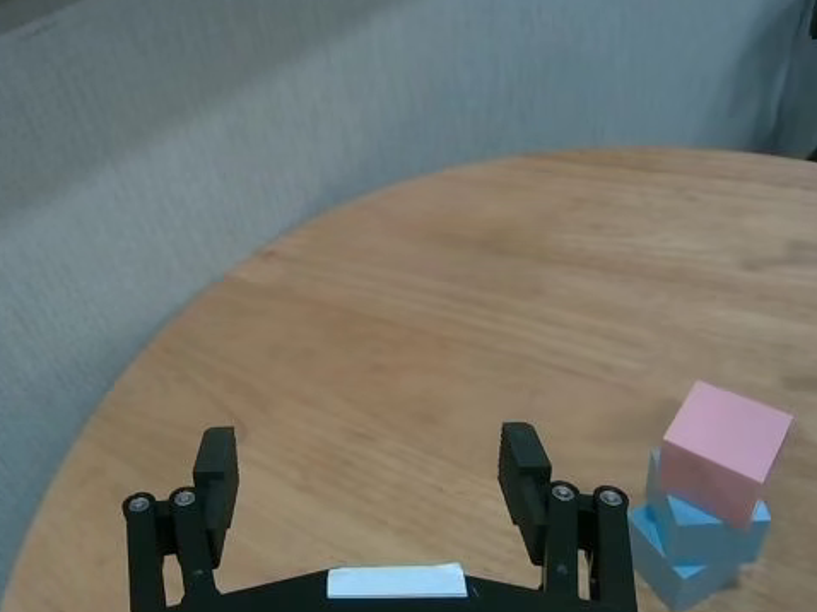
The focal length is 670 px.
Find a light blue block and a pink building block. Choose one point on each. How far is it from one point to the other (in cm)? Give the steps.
Light blue block: at (699, 537), depth ≈ 23.3 cm
Pink building block: at (722, 441), depth ≈ 21.7 cm
Gap in the image plane ≈ 3.8 cm
Depth gap = 23.3 - 21.7 = 1.6 cm
Total distance = √(gap in the image plane² + depth gap²) = √(3.8² + 1.6²) = 4.1 cm
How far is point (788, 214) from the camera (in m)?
0.41
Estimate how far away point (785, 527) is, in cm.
27.6
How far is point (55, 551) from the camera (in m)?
0.34
